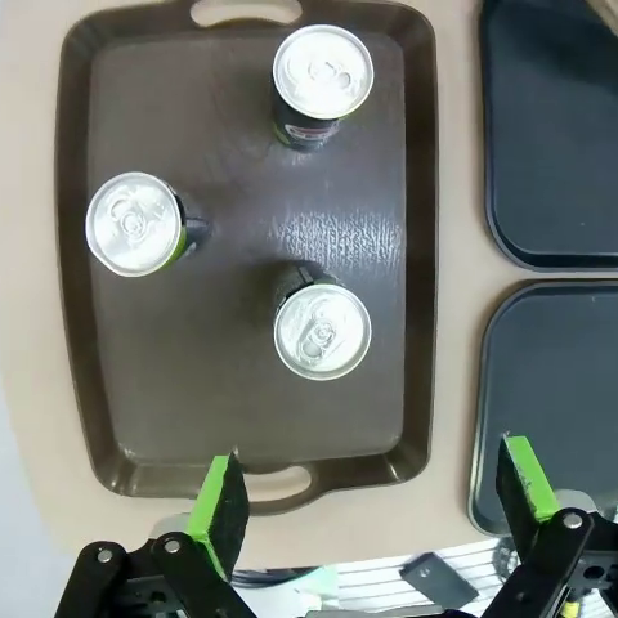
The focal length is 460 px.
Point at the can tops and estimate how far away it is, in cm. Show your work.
Location: (321, 330)
Edges: (273, 332), (371, 332)
Apparent size = 371 − 273 = 98 px
True size ≈ 5.2 cm
Depth = focal length × true size ÷ apparent size = 460 × 5.2 ÷ 98 = 24.4 cm
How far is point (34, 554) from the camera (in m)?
0.37
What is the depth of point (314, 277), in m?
0.35
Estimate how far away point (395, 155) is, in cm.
34.2
